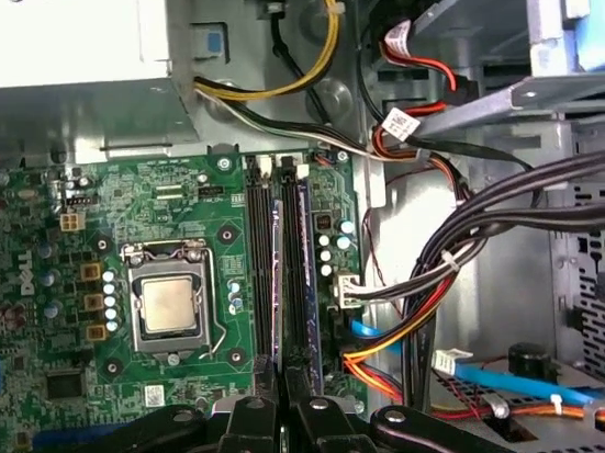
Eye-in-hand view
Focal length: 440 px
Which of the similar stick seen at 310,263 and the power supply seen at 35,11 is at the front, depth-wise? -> power supply
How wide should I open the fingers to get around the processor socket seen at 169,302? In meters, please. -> 0.046
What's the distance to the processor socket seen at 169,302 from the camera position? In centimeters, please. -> 25.9
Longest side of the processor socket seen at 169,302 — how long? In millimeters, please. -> 66
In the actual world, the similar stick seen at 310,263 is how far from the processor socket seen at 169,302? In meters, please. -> 0.086
